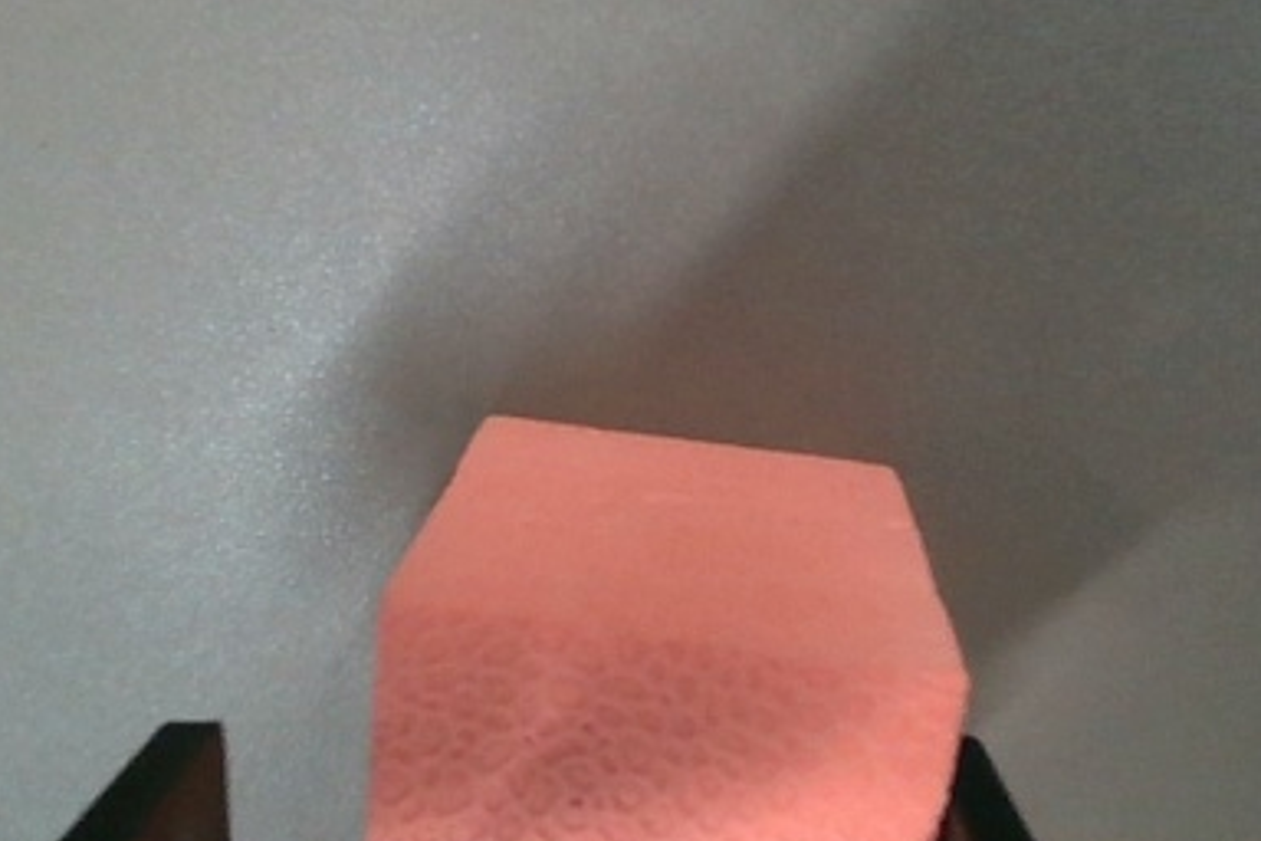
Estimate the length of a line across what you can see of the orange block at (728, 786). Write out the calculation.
True size ≈ 5.8 cm
Endpoints: (376, 742), (936, 813)
Apparent size = √((936 − 376)² + (813 − 742)²) = 564 px
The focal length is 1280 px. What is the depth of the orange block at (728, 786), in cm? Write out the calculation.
Distance from the camera = focal length × true size / apparent size = 1280 × 5.8 / 564 = 13.2 cm
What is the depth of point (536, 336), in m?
0.18
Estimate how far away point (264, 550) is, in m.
0.20
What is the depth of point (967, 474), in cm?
18.5
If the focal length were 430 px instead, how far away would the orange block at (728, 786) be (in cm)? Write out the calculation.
Distance from the camera = focal length × true size / apparent size = 430 × 5.8 / 564 = 4.4 cm
